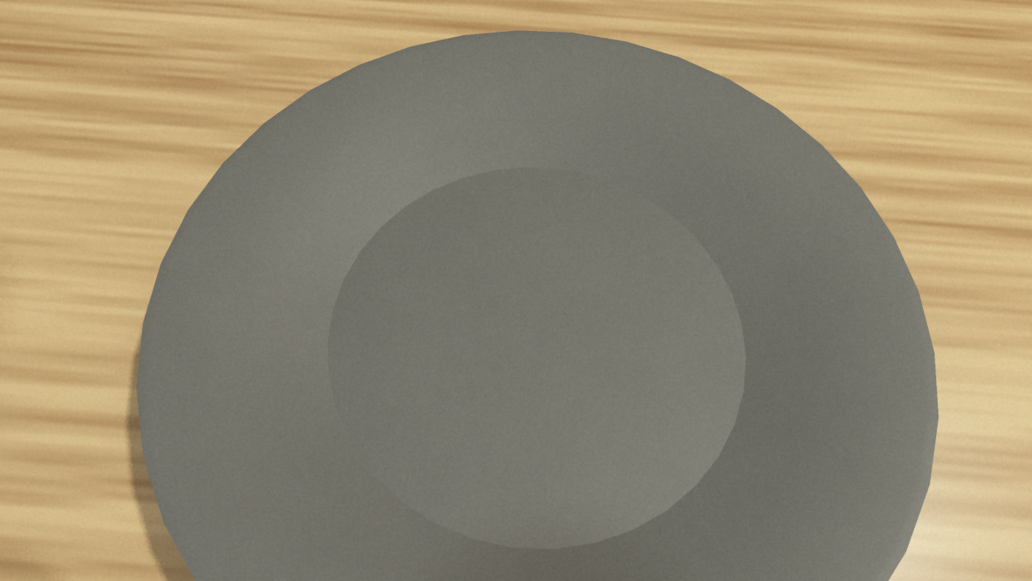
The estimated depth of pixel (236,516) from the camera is 18 centimeters.
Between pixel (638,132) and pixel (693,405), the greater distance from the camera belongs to pixel (638,132).
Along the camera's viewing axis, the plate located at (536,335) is 21 centimeters out.
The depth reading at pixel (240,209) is 22 centimeters.
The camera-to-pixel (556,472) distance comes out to 19 centimeters.
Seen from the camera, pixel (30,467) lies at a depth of 20 centimeters.
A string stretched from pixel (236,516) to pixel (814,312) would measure 16 centimeters.
